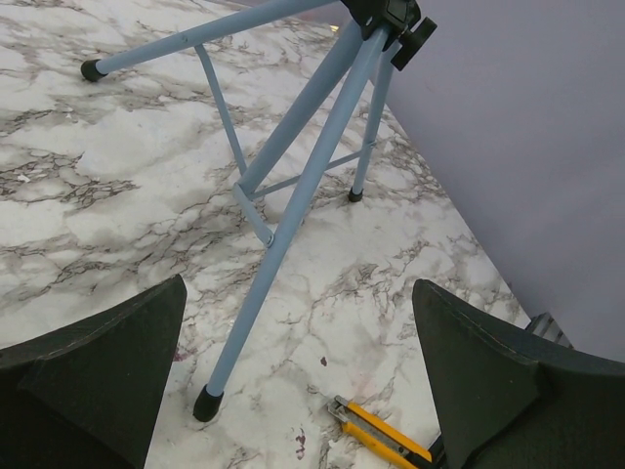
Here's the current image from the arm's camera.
What's the length of the vector from point [553, 18] to point [360, 294]?
A) 18.3 centimeters
B) 31.4 centimeters
C) 53.7 centimeters
C)
What's the length of the vector from point [469, 420] to point [112, 396]?
A) 4.7 centimeters
B) 9.1 centimeters
B)
What's the length of the vector from point [279, 353] to point [301, 233]?
A) 15.4 centimeters
B) 10.4 centimeters
A)
